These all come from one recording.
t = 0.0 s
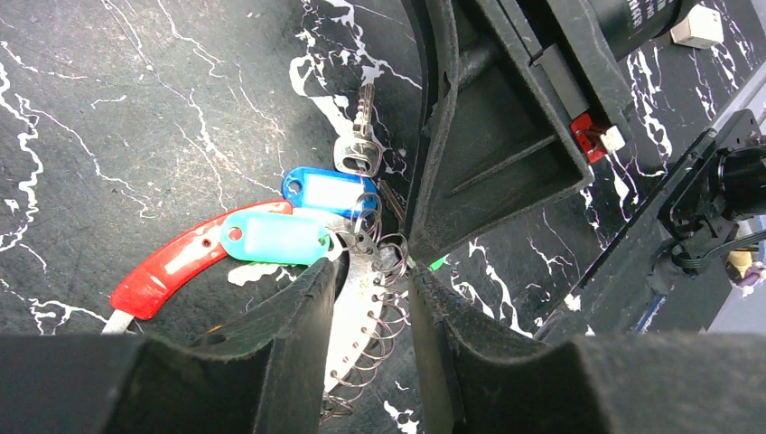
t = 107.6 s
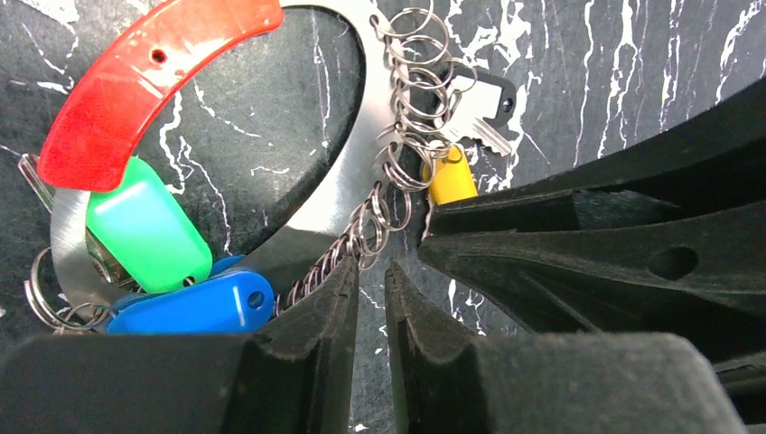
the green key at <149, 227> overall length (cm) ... 3.3
